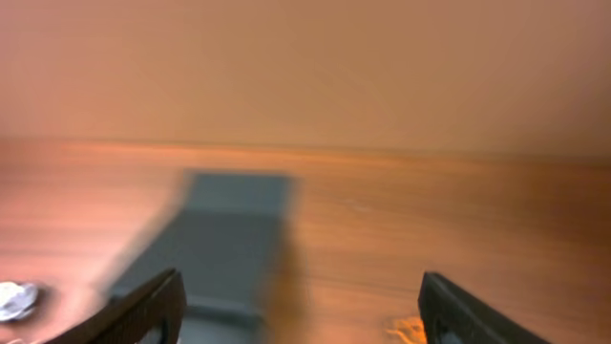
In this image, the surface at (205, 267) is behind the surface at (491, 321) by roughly 15.2 in.
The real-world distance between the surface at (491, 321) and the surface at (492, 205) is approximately 18.4 in.
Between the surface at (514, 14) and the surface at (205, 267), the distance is 19.8 in.
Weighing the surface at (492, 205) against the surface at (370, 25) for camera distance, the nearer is the surface at (370, 25).
